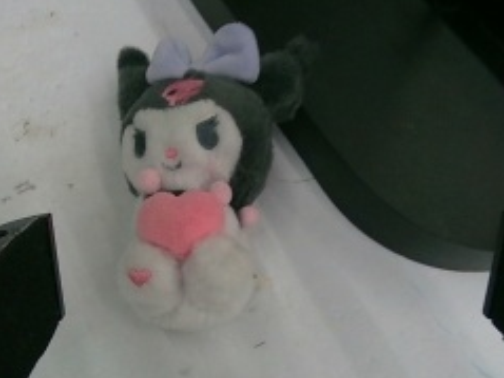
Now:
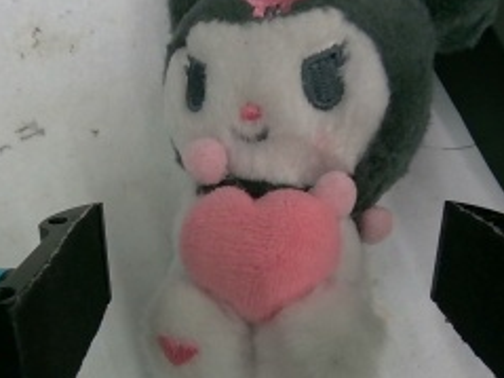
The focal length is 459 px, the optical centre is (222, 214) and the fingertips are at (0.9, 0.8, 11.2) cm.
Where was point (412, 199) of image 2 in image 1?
[279, 212]
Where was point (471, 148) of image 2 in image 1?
[311, 180]
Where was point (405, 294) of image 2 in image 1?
[280, 270]
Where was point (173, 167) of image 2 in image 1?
[125, 203]
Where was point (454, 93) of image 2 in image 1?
[299, 149]
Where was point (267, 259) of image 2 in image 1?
[184, 219]
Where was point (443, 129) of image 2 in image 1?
[292, 169]
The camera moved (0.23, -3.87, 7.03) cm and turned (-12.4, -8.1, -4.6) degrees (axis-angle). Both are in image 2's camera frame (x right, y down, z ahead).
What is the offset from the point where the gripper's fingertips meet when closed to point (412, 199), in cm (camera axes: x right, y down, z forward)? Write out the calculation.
Match in image 1: (279, 212)
Lens distortion: small
Corrected for the turn = (279, 212) rotated by (12.4, 8.1, 4.6) degrees = (353, 117)
Shift in y = 117 - 199 = -82 px
Pixels from centre = 117 - 214 = -97 px
Depth = (focal length * move down - pixels from centre * move ahead) / shift = (459 * (-3.87) - (-97) * 7.03) / (-82) = (-1776.33 - (-681.91)) / (-82) = -1094.42 / (-82) = 13.3 cm
Right of the camera = (x - centre x) * depth / focal length = (412 - 222) * 13.3 / 459 = 5.5 cm
Down from the camera = (y - centre y) * depth / focal length = (199 - 214) * 13.3 / 459 = -0.4 cm
From the fingertips = (right, down, depth) - fingertips = (5.5, -0.4, 13.3) - (0.9, 0.8, 11.2) = (4.6, -1.2, 2.1) cm
Would the fingertips close on that exact spot? no
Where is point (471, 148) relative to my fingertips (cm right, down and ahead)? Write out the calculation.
Match in image 1: (311, 180)
Lens distortion: small
Corrected for the turn = (311, 180) rotated by (12.4, 8.1, 4.6) degrees = (393, 84)
Shift in x = 393 - 471 = -78 px
Pixels from centre = 393 - 222 = 171 px
Depth = (focal length * move right - pixels from centre * move ahead) / shift = (459 * 0.23 - 171 * 7.03) / (-78) = (105.57 - 1202.13) / (-78) = -1096.56 / (-78) = 14.1 cm
Right of the camera = (x - centre x) * depth / focal length = (471 - 222) * 14.1 / 459 = 7.6 cm
Down from the camera = (y - centre y) * depth / focal length = (148 - 214) * 14.1 / 459 = -2.0 cm
From the fingertips = (right, down, depth) - fingertips = (7.6, -2.0, 14.1) - (0.9, 0.8, 11.2) = (6.7, -2.8, 2.9) cm
Would the fingertips close on that exact spot? no
